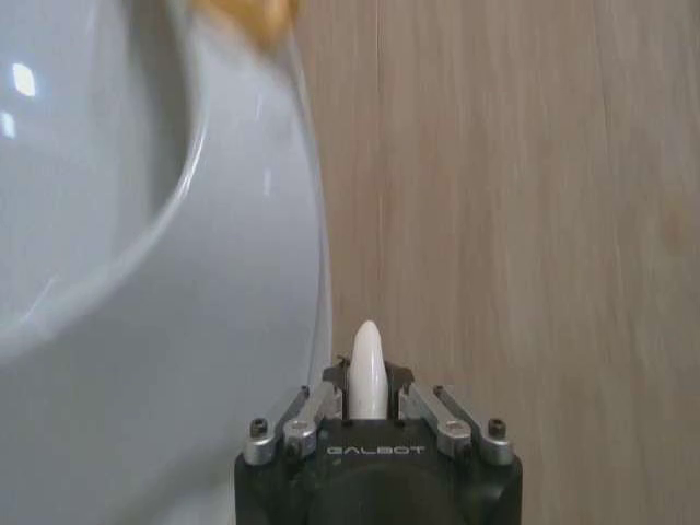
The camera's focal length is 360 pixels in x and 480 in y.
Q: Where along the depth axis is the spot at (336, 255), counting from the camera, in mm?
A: about 565 millimeters
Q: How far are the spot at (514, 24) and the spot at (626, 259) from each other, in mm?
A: about 257 millimeters
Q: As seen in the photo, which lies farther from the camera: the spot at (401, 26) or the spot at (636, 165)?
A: the spot at (401, 26)
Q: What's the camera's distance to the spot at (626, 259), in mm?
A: about 354 millimeters
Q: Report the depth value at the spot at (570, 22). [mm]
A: about 414 millimeters
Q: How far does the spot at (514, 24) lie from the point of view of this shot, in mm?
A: about 452 millimeters
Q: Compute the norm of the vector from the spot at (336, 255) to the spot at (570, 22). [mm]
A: about 379 millimeters
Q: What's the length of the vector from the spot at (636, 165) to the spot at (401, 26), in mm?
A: about 353 millimeters
